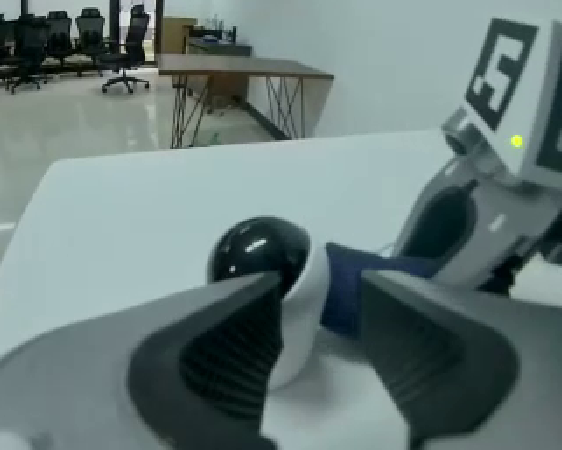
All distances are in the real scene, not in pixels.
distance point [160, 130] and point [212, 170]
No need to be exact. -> I get 2.17m.
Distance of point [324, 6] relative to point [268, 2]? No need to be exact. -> Roughly 0.87m in a straight line.
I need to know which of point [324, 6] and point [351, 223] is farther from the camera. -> Point [324, 6], by depth.
